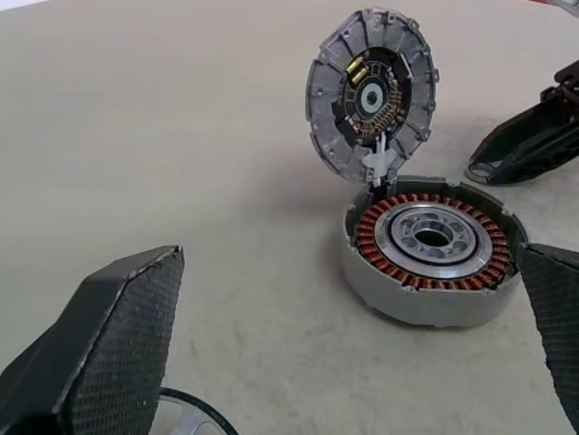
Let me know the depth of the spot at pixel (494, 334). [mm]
231
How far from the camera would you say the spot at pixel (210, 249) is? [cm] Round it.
27
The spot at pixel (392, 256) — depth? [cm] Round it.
23
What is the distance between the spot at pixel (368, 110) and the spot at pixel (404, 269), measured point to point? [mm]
84
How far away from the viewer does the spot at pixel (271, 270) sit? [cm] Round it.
26
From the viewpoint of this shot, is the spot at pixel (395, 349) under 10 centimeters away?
No.
